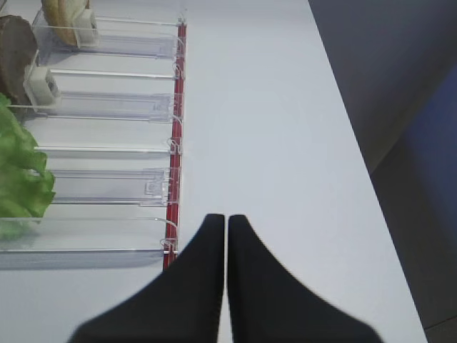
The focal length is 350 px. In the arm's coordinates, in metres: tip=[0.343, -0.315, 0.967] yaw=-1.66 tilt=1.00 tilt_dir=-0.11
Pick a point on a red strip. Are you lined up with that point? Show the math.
Red strip: pixel (176, 131)
Spot straight below the gripper: (218, 330)
Offset right in the image ~ -0.051 m
Offset up in the image ~ 0.194 m
Image right, in the arm's axes = (cos(yaw), sin(yaw)) = (cos(-1.66), sin(-1.66)) = (-0.089, -0.996)
Image up, in the arm's axes = (-sin(yaw), cos(yaw)) = (0.996, -0.089)
Move = offset right * image right + offset up * image up = -0.051 * (-0.089, -0.996) + 0.194 * (0.996, -0.089) = (0.198, 0.034) m
Target = tip + move = (0.343, -0.315) + (0.198, 0.034) = (0.541, -0.281) m
Distance to move = sqrt(0.198**2 + 0.034**2) = 0.201 m
Lined up (within 0.02 m)? 0.201 >= 0.02, so no
